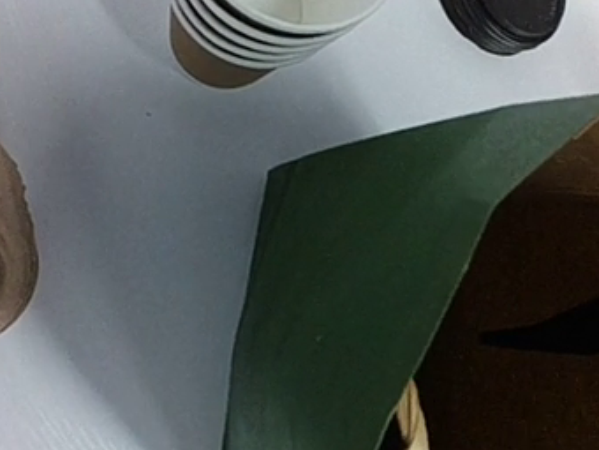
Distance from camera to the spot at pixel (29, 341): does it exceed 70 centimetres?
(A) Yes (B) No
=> B
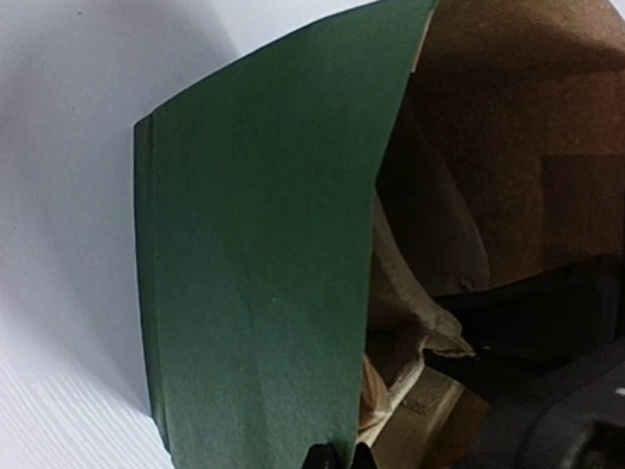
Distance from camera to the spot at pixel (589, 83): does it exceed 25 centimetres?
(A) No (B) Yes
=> A
